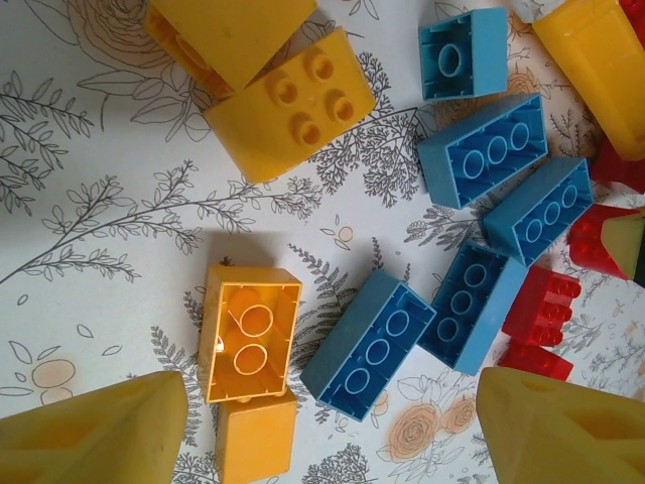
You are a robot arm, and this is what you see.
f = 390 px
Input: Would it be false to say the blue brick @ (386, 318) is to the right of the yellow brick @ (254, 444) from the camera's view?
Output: no
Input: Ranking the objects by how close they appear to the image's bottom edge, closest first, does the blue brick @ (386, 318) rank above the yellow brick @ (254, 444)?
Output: no
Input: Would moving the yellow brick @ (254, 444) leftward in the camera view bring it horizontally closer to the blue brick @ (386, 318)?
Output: no
